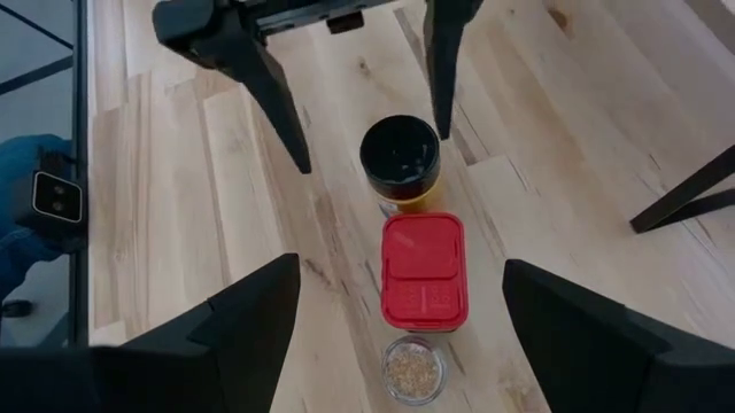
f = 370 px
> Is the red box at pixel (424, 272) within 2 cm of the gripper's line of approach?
No.
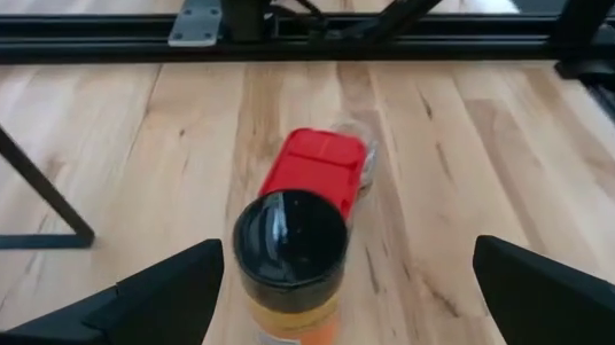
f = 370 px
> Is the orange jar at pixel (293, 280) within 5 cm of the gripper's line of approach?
Yes.
